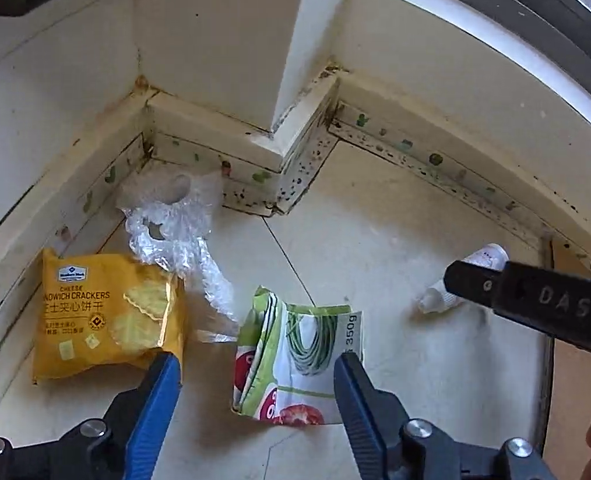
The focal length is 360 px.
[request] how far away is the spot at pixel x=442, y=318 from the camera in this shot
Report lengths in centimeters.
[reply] About 20.8 cm.
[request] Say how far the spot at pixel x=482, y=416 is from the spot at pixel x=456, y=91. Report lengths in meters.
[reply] Looks like 0.231 m.
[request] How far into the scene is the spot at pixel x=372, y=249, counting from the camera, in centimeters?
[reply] It's 22.4 cm away.
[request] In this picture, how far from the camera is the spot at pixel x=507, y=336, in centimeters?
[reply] It's about 21.6 cm away.
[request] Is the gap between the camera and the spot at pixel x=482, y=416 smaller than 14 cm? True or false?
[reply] False.
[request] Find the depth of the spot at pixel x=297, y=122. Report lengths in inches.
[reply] 8.4 in, roughly.
